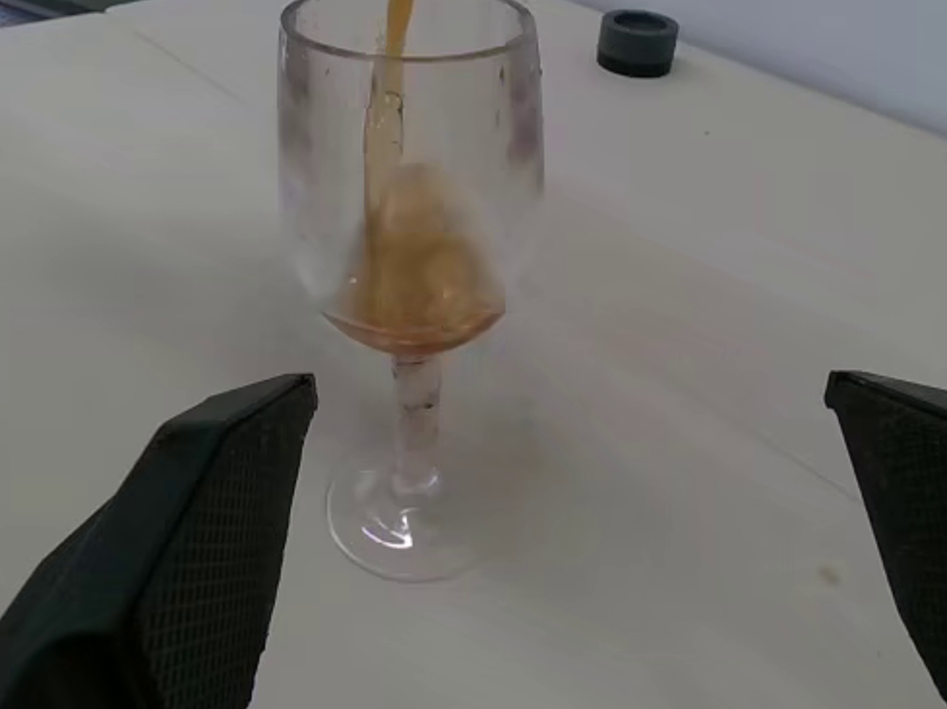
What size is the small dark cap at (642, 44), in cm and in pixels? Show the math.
Physical size ≈ 6.3 cm
Edges: (600, 37), (674, 50)
Apparent size = sqrt((674 - 600)^2 + (50 - 37)^2) = 75 px
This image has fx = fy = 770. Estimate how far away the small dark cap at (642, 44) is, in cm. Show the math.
Depth = focal length * physical size / apparent size = 770 * 6.3 / 75 = 64.7 cm
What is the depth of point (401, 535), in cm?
27.3
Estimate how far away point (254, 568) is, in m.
0.078
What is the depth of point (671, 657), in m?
0.244
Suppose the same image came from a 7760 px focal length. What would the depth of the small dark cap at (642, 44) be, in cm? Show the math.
Depth = focal length * physical size / apparent size = 7760 * 6.3 / 75 = 651.8 cm
